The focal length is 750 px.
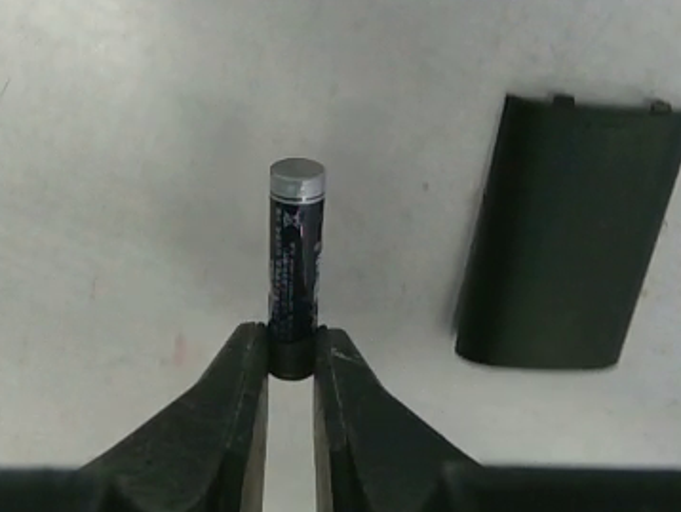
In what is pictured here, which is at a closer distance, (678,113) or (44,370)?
(678,113)

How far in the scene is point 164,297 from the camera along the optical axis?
0.543ft

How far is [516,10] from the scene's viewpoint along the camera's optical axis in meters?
0.140

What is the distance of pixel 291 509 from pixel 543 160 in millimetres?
118

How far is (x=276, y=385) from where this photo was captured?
183mm

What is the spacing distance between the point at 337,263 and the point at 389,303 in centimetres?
1.7

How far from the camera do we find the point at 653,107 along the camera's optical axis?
5.86 inches

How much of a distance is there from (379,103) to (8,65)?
2.77 inches

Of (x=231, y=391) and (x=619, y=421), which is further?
(x=619, y=421)

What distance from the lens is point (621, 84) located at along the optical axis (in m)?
0.150

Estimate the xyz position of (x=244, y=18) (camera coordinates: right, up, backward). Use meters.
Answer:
(-0.018, 0.043, -0.135)

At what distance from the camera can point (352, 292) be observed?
0.557 ft

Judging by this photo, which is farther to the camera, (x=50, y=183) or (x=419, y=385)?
(x=419, y=385)

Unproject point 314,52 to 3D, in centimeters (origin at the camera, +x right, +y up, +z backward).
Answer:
(-0.5, 3.8, -14.0)

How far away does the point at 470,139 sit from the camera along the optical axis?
0.501 feet

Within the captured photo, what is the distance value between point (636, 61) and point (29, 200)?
0.407 feet

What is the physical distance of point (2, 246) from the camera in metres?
0.155

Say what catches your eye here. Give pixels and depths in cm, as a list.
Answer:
- clamped battery (293,246): 12.8 cm
